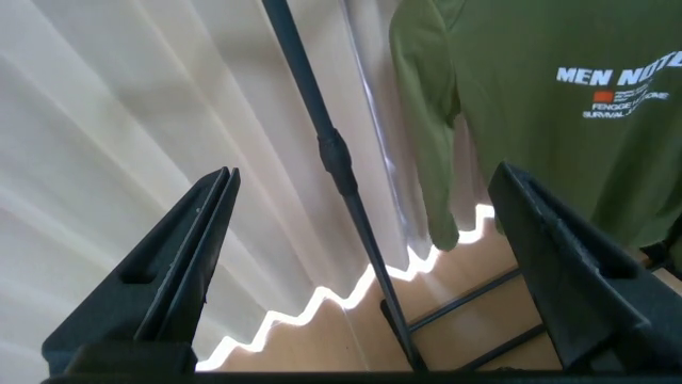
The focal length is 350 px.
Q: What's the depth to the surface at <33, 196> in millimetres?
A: 556
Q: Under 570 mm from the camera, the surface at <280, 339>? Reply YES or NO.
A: NO
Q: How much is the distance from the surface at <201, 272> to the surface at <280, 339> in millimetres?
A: 1096
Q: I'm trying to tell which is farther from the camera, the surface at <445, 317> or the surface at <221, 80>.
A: surface at <445, 317>
